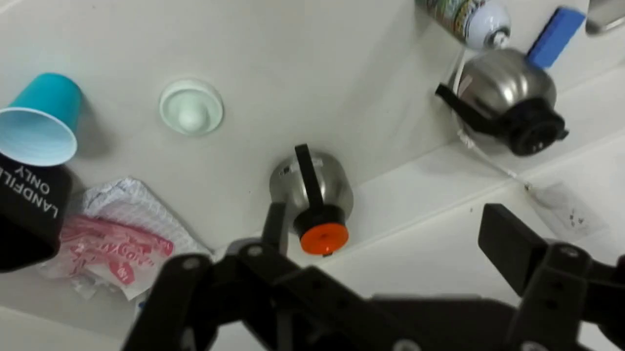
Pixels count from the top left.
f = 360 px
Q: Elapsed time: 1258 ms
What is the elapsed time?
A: The elapsed time is 1258 ms.
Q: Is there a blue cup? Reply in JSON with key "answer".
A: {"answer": "yes"}
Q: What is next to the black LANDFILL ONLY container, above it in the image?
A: a blue cup
Q: The plastic bag at x=122, y=243 to the point at x=138, y=143, how far? A rough figure will do.
A: The estimated distance from the point at x=138, y=143 to the plastic bag at x=122, y=243 is 201 mm.
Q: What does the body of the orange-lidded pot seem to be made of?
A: It seems to be made of shiny metal, like stainless steel.
Q: How far is it from the point at x=449, y=271 over to the point at x=381, y=261? A rough figure will do.
A: The direct distance between the point at x=449, y=271 and the point at x=381, y=261 works out to 136 mm.
Q: How far off is the plastic bag at x=122, y=243 from whoever took this picture? A rough figure will do.
A: The plastic bag at x=122, y=243 is at a depth of 688 mm.
